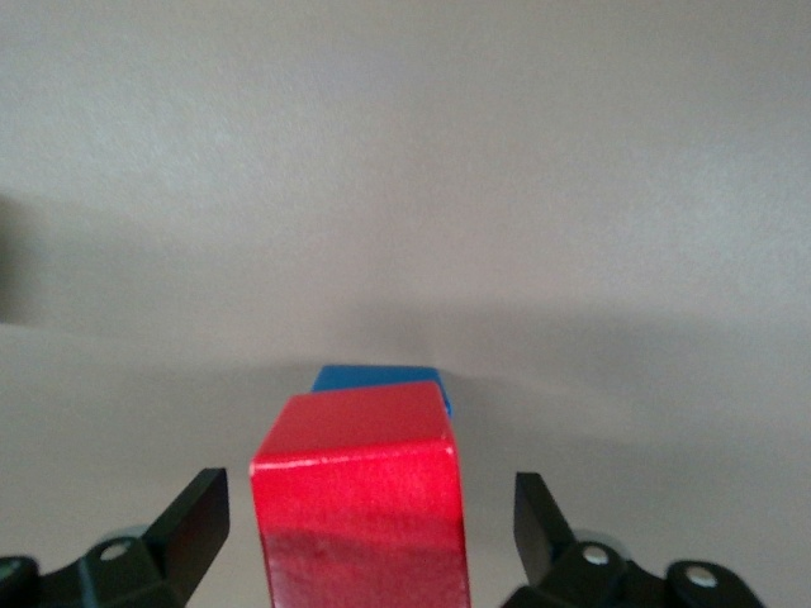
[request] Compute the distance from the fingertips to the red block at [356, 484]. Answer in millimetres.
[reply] roughly 40 mm
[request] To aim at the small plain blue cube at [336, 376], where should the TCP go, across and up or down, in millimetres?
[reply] left 17 mm / up 28 mm
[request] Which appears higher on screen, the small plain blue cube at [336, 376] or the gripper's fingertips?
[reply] the small plain blue cube at [336, 376]
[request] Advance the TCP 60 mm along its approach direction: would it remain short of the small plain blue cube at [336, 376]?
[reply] no
